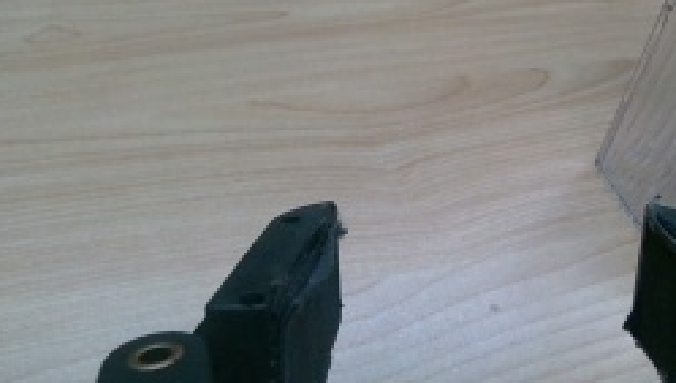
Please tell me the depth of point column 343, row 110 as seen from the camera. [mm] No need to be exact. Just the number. 261
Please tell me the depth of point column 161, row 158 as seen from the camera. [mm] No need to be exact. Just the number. 244
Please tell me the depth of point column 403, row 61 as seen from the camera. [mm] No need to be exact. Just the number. 281
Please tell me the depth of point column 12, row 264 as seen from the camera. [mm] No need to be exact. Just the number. 216
